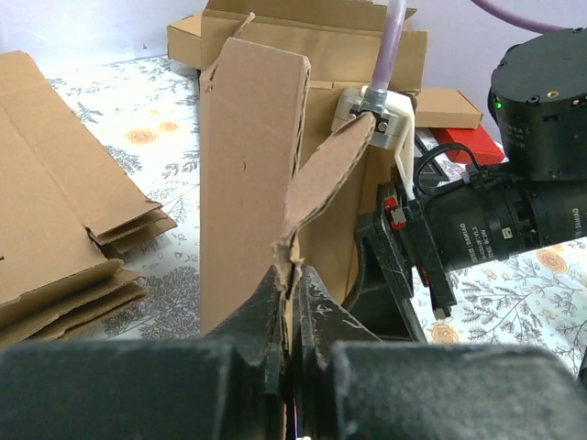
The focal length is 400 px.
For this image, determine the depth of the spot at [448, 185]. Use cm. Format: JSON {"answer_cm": 25.1}
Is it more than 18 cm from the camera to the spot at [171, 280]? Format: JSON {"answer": true}
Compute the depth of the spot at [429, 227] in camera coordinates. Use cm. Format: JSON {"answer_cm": 23.7}
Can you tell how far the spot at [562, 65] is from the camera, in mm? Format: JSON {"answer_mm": 177}
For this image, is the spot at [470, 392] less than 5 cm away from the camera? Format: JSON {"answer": true}
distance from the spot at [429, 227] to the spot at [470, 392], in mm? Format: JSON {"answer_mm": 218}
